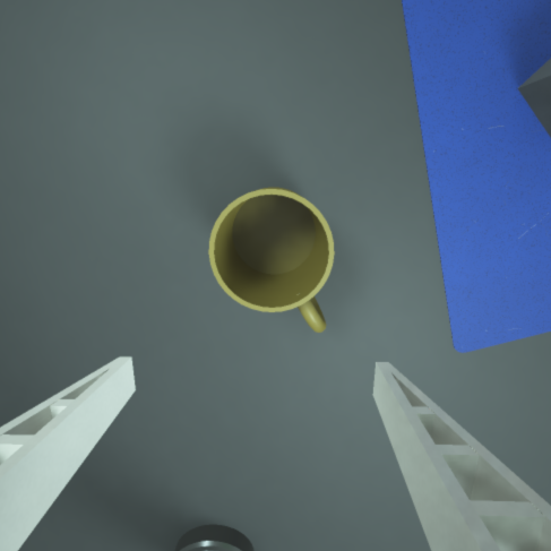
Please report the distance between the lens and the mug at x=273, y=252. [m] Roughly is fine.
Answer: Close to 0.28 meters.
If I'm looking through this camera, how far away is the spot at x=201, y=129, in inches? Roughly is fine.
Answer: Estimated at 10 inches.
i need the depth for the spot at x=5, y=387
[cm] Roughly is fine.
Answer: Somewhere near 32 centimeters.
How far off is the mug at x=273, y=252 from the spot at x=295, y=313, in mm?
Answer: Somewhere around 60 millimeters.
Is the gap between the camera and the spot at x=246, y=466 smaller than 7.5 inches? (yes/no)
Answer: no
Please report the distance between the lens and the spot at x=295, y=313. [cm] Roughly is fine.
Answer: The depth is 30 centimeters.
